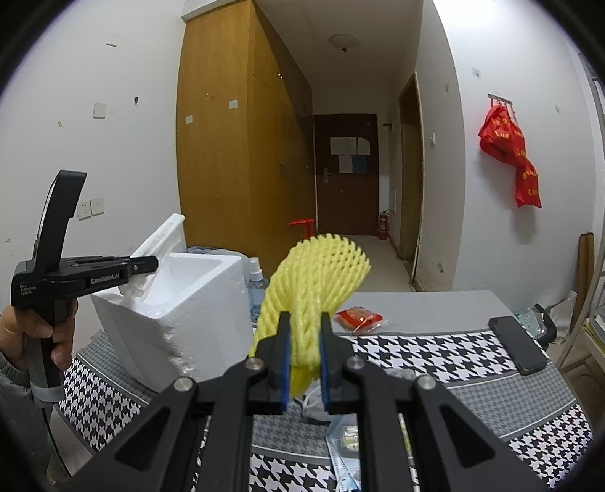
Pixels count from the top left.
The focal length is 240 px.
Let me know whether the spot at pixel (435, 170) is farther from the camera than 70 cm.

Yep.

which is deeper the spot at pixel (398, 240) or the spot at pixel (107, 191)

spot at pixel (398, 240)

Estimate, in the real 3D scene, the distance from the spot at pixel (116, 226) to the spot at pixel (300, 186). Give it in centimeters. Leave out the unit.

218.4

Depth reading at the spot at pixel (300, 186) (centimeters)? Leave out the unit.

283.1

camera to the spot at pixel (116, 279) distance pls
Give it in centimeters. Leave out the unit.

15.5

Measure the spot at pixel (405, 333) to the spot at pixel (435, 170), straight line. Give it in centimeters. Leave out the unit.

157.4

